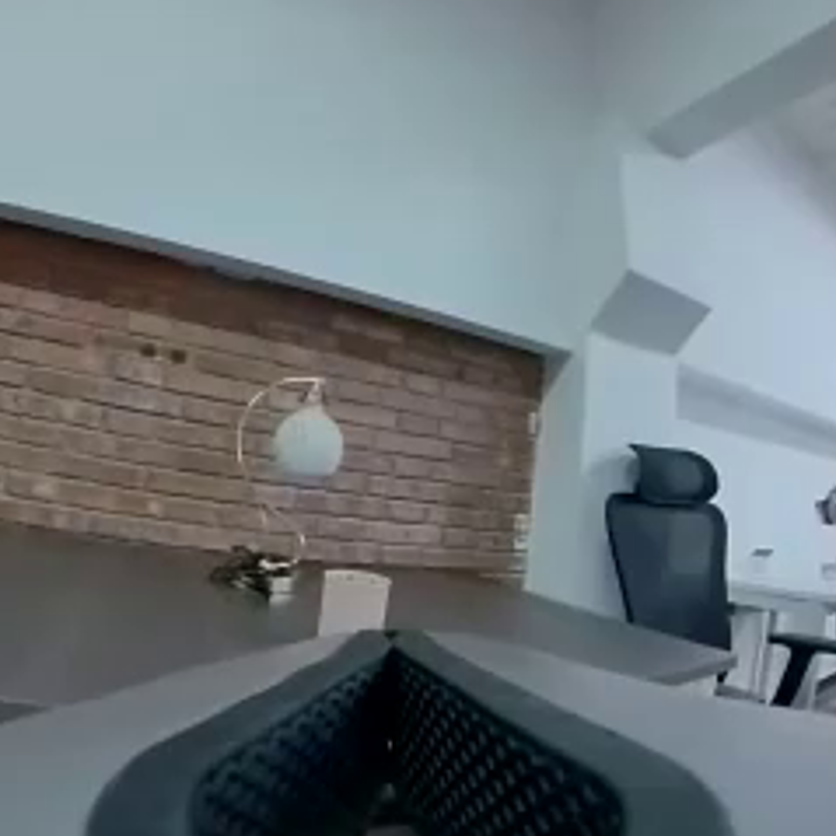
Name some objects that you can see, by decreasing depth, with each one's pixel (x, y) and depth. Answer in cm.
- black office chair: [666, 533]; 132.0 cm
- small white lamp: [309, 445]; 95.8 cm

